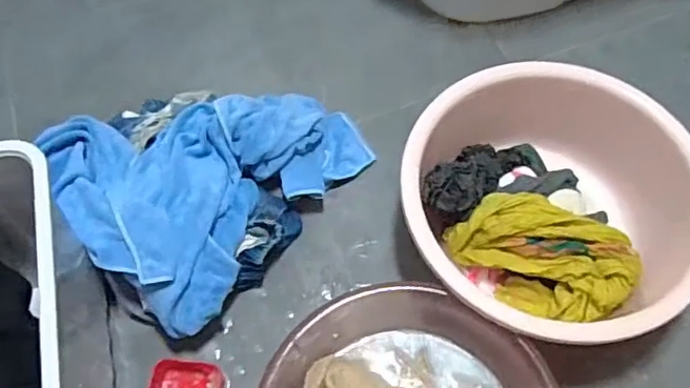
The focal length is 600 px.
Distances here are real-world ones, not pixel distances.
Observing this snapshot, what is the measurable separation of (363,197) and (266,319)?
225 millimetres

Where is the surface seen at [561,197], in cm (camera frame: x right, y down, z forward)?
(30.4, 0.4, 83.7)

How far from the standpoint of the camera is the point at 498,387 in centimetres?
73.9

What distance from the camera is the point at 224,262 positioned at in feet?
2.570

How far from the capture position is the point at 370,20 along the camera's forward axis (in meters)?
1.107

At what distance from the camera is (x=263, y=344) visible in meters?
0.811

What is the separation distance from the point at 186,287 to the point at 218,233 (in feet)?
0.271

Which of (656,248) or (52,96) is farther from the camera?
(52,96)

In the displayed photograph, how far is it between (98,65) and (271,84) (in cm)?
30.1

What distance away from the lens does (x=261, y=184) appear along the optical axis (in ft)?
2.916

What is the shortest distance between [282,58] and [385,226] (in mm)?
396

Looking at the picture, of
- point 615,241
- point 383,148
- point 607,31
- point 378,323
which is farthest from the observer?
point 607,31

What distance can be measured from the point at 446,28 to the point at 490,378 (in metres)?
0.629

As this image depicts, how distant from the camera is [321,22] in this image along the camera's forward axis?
44.34 inches

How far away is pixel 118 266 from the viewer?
744 mm

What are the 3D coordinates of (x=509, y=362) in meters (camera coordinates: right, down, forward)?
(0.190, 0.195, 0.696)

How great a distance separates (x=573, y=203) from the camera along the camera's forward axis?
83.9 cm

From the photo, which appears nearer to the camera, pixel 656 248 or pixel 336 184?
pixel 656 248

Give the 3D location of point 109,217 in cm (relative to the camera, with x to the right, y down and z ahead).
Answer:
(-28.8, 2.8, 75.0)

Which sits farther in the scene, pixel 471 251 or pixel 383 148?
pixel 383 148

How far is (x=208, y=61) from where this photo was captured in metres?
1.082

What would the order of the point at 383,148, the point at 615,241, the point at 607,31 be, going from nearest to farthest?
the point at 615,241 → the point at 383,148 → the point at 607,31

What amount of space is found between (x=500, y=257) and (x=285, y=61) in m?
0.532
